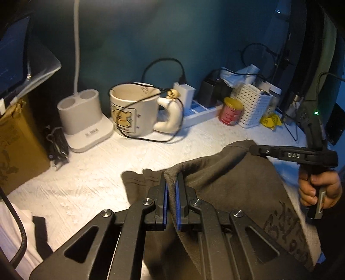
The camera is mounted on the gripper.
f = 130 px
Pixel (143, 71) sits 25.2 cm from the camera.
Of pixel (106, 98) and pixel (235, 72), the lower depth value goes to pixel (106, 98).
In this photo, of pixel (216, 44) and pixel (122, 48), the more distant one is pixel (216, 44).
